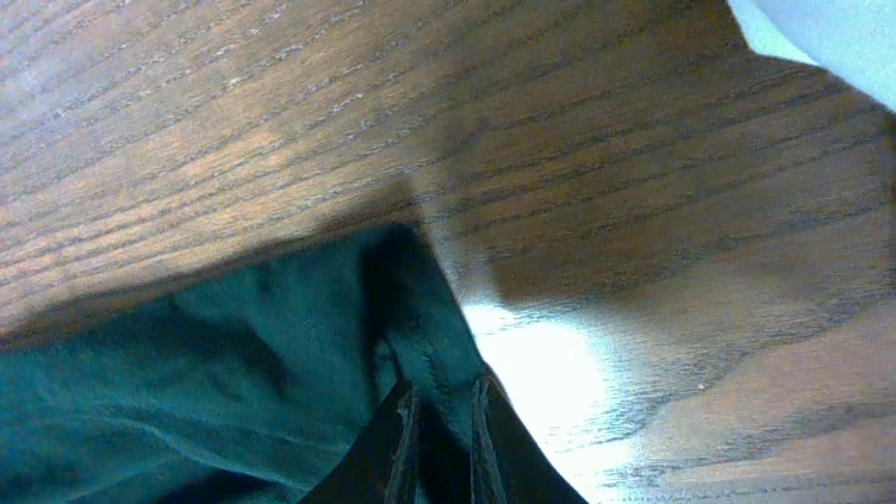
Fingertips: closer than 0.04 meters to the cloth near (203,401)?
nope
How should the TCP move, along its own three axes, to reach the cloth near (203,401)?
left by 0.076 meters, down by 0.032 meters, forward by 0.038 meters
